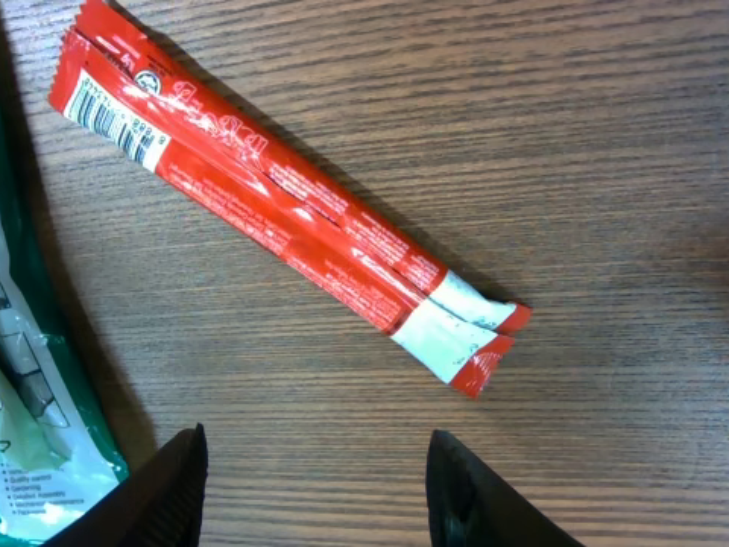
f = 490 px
(1) quick q: the point at column 454, row 149 farther from cam than the point at column 79, row 322?
a) Yes
b) No
Solution: b)
(2) camera to the point at column 172, row 148 distance pls
a) 53.5 cm
b) 6.5 cm
c) 26.5 cm
d) 13.1 cm
Solution: d)
(3) what is distance of the point at column 146, row 66 to the camera
a) 12.5 cm
b) 8.6 cm
Solution: a)
(4) What is the depth value of the point at column 17, row 380?
a) 15.4 cm
b) 5.4 cm
c) 9.1 cm
Solution: a)
(5) Guess how far the point at column 447, row 143 is from the lens.
a) 6.9 cm
b) 13.7 cm
Solution: b)
